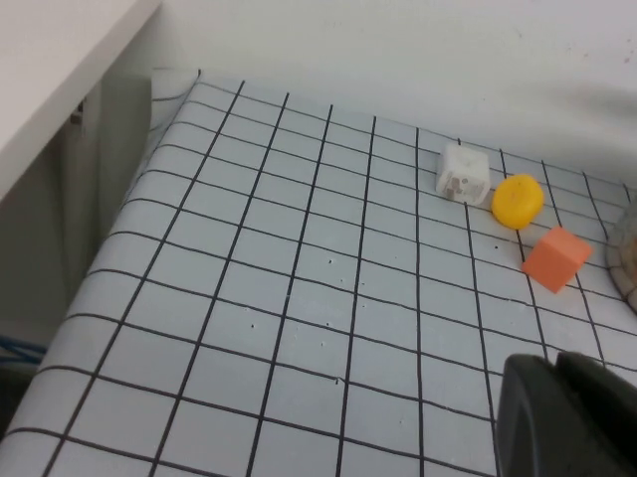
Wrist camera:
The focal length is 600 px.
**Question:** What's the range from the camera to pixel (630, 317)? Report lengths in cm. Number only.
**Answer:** 52.8

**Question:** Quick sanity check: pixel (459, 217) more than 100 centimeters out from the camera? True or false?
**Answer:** false

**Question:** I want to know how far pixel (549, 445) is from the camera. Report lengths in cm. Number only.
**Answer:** 8.0

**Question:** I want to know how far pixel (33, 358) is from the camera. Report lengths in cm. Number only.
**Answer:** 98.1

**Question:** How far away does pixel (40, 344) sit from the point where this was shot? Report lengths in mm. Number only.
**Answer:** 951

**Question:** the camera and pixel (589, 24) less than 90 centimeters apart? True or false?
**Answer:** true

